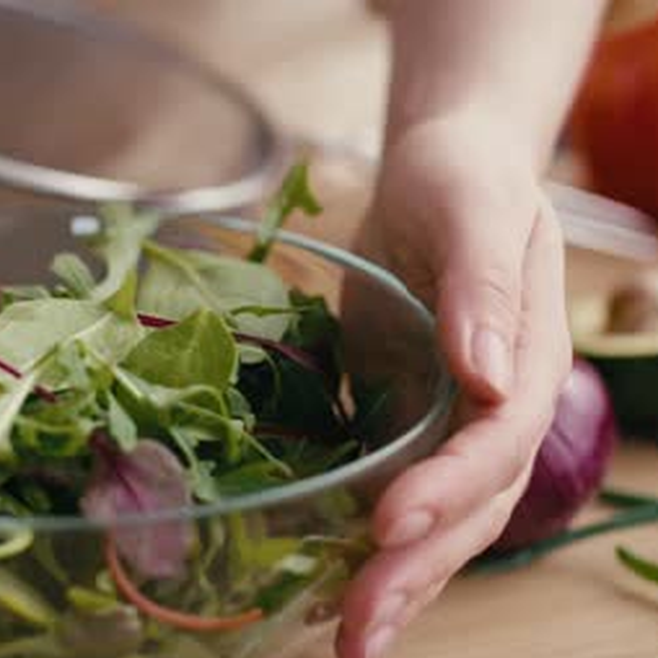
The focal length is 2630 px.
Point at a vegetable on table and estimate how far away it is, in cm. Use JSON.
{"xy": [566, 462], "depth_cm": 89.8}
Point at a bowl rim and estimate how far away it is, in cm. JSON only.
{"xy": [1, 519], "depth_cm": 67.4}
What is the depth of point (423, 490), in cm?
70.9
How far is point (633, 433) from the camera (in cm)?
101.4
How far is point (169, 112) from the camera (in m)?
1.224
